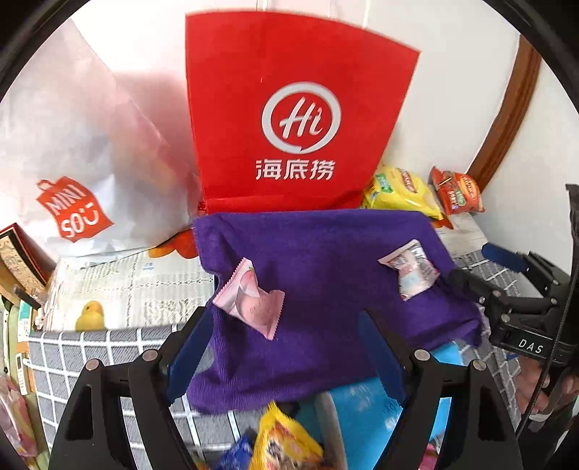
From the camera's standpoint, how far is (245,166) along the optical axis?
0.786 feet

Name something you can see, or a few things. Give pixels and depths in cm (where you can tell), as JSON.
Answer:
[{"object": "pale pink snack sachet", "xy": [250, 298], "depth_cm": 20.4}, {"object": "red label", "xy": [76, 209]}]

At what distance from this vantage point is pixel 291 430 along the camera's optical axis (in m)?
0.125

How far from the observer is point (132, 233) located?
22.2 centimetres

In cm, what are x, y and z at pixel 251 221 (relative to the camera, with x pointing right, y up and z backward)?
(-4.3, 3.7, -27.3)

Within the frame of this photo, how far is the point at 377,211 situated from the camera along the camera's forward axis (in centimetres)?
31.2

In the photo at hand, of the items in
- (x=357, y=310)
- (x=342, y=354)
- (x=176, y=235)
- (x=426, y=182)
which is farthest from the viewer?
(x=426, y=182)

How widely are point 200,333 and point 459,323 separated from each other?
0.309m

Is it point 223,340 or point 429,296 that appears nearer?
point 223,340

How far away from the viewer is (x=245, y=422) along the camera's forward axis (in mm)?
165

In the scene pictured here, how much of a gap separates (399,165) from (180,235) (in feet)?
1.483

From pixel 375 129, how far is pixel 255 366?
0.941 feet

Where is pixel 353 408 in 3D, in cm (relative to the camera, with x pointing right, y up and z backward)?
(5.3, -12.4, -13.7)

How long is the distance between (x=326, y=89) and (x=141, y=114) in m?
0.206

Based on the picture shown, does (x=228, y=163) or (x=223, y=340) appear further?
(x=228, y=163)

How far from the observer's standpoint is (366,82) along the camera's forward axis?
168 mm

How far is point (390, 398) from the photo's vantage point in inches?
5.51

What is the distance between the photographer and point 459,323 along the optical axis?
22.3cm
